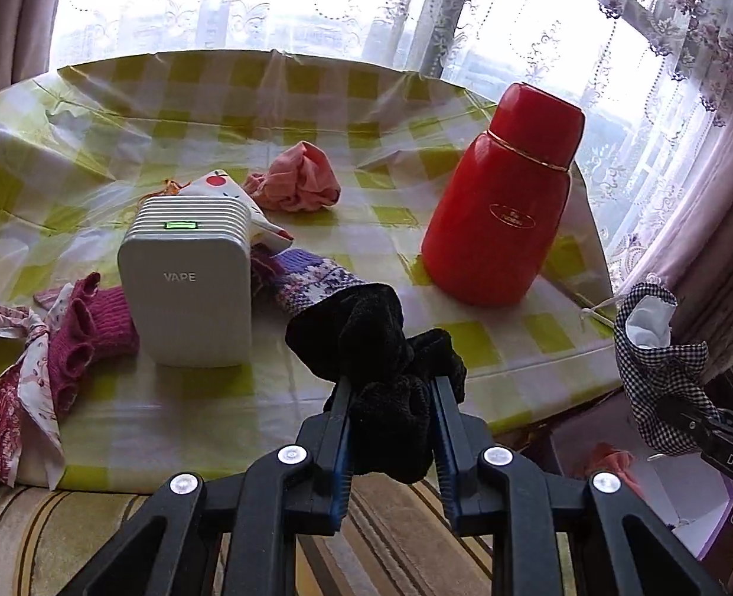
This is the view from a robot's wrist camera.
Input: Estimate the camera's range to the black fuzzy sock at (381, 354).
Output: 10.7 cm
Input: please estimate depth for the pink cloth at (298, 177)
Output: 40.6 cm
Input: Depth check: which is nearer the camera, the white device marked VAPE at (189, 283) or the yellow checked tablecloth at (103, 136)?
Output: The white device marked VAPE
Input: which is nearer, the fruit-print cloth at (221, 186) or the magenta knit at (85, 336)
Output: The magenta knit
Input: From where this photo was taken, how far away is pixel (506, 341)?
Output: 34.9 cm
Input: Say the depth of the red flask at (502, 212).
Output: 30.8 cm
